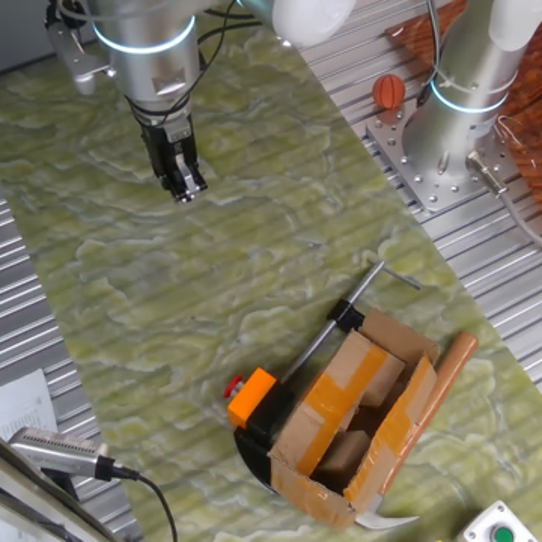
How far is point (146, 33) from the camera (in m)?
0.659
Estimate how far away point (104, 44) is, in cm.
70.3
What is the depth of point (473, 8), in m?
0.935
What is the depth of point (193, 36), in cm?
71.9
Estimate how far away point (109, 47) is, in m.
0.687
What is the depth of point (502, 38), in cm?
94.1
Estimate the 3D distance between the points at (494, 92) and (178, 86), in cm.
52.9
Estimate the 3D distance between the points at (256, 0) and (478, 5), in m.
0.413
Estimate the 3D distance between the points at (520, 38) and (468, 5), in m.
0.085
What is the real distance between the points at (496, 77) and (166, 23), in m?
0.548
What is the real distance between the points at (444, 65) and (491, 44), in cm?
9.6
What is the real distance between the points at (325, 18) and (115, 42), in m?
0.207
